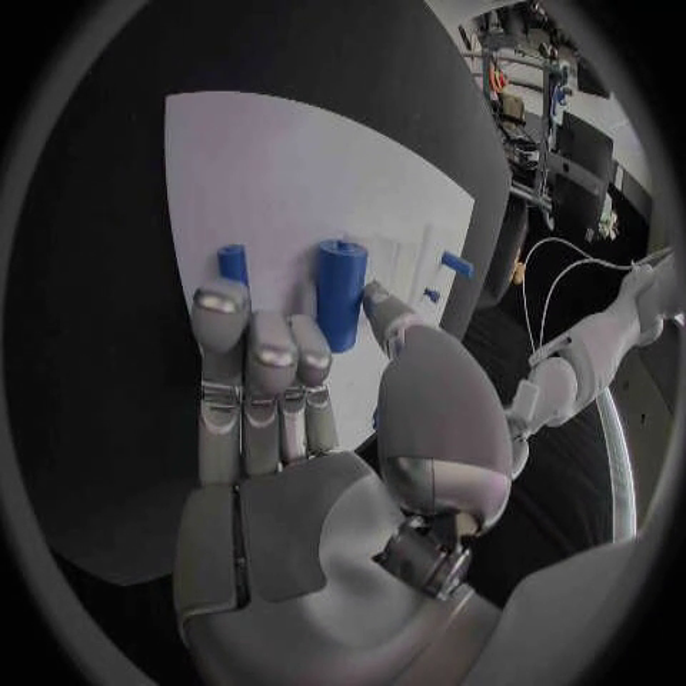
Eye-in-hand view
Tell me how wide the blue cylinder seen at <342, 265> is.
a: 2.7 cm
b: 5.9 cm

a

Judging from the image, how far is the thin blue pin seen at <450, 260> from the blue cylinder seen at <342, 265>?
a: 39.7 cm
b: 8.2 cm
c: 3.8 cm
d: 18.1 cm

d

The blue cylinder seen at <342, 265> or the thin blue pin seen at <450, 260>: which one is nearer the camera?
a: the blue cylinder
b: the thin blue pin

a

